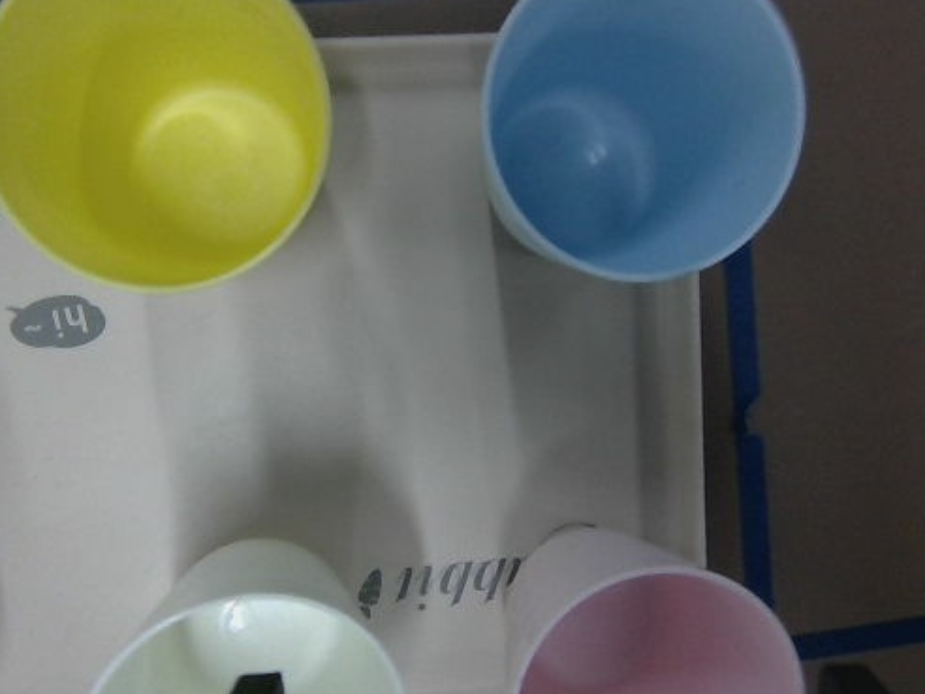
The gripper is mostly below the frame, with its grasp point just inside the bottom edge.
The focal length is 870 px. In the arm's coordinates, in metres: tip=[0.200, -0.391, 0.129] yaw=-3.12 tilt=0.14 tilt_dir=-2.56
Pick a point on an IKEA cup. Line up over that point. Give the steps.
IKEA cup: at (155, 106)
Going straight down, the gripper lands at: (475, 531)
Error right in the picture ≈ -0.092 m
Error up in the picture ≈ 0.133 m
Picture right, in the arm's axes = (cos(yaw), sin(yaw)) = (cos(-3.12), sin(-3.12)) = (-1.000, -0.022)
Picture up, in the arm's axes = (-sin(yaw), cos(yaw)) = (0.022, -1.000)
Move = error right · picture right + error up · picture up = -0.092 · (-1.000, -0.022) + 0.133 · (0.022, -1.000) = (0.095, -0.131) m
Target = tip + move = (0.200, -0.391) + (0.095, -0.131) = (0.295, -0.522) m
Length of the move = √(0.095² + (-0.131)²) = 0.162 m
Lined up before the move (within 0.02 m)? 0.162 ≥ 0.02, so no
